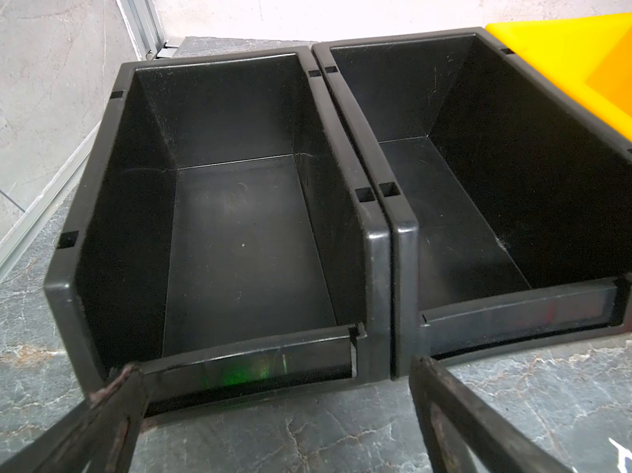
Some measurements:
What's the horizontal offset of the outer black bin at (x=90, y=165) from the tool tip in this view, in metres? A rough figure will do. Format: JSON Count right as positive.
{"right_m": -0.08}
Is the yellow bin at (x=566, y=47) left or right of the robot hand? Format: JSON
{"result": "right"}
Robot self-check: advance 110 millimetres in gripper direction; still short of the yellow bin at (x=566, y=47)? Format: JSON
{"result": true}
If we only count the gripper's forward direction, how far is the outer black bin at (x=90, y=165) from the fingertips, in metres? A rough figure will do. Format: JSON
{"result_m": 0.06}
